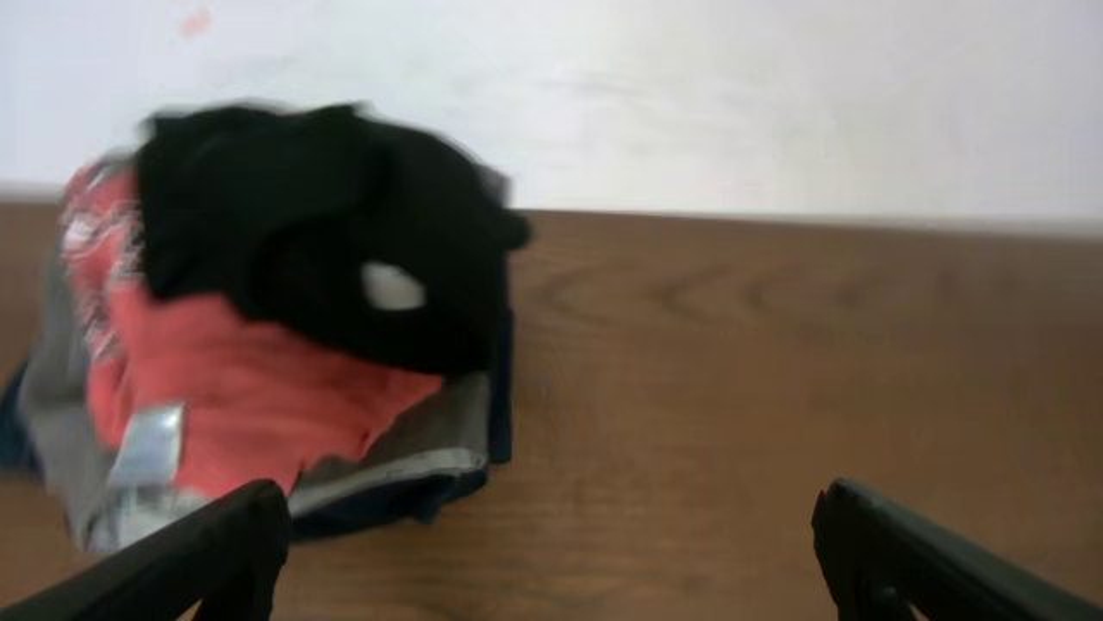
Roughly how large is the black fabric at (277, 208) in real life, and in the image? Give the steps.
True span ≈ 19.0 cm
Edges: (137, 168), (498, 272)
Span in the image = √((498 − 137)² + (272 − 168)²) = 376 px
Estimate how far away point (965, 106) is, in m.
0.508
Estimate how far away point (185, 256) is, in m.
0.282
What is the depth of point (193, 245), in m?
0.280
